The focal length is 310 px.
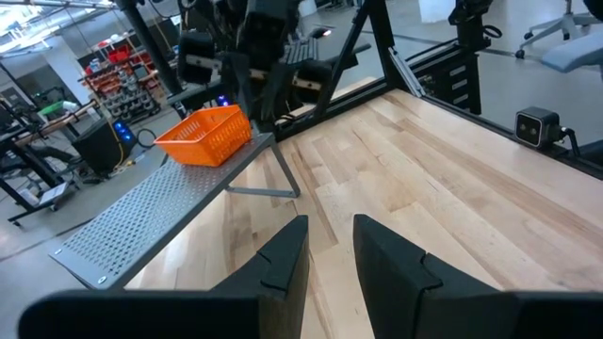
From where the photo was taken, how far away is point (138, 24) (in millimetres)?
1042

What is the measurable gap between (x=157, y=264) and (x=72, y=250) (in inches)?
6.41

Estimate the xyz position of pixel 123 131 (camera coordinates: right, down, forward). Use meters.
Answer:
(-2.563, -0.585, 4.311)

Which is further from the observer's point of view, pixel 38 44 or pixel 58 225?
pixel 38 44

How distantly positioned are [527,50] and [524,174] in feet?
9.366

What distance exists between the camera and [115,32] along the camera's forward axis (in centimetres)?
465.5

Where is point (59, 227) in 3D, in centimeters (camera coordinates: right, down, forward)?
(-259.8, 58.4, 321.1)

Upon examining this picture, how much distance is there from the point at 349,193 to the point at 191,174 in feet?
0.852

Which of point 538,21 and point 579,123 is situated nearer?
point 579,123

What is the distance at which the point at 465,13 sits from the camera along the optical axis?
0.746 metres

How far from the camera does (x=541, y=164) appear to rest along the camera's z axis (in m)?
0.417

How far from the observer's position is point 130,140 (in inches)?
171.24

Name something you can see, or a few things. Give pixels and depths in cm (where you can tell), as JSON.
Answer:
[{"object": "rack", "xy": [165, 217], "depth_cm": 39.8}, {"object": "red bin", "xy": [202, 135]}]

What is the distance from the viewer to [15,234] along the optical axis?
346.8 centimetres

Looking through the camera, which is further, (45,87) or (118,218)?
(45,87)

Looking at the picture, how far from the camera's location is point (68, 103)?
4.428m

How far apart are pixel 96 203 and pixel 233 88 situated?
12.422 ft

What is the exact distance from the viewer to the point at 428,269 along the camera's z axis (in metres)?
0.066
